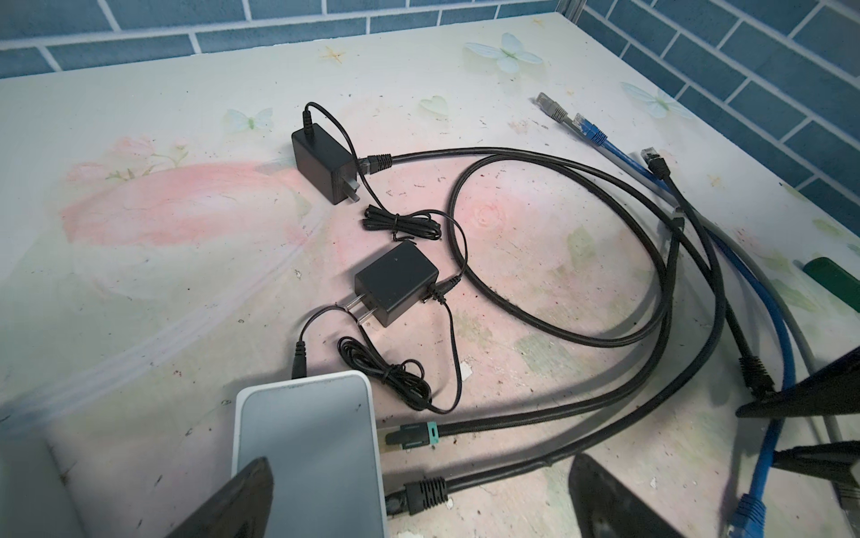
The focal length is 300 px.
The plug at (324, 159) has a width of 1.6 in.
